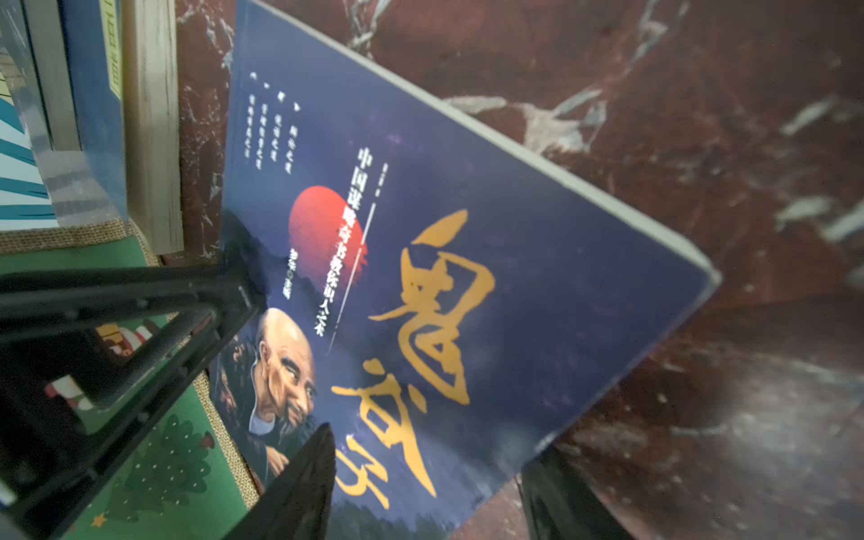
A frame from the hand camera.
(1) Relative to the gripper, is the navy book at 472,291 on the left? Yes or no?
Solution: No
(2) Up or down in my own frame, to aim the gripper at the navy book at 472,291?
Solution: Up
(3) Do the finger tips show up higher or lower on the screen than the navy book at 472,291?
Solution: Lower
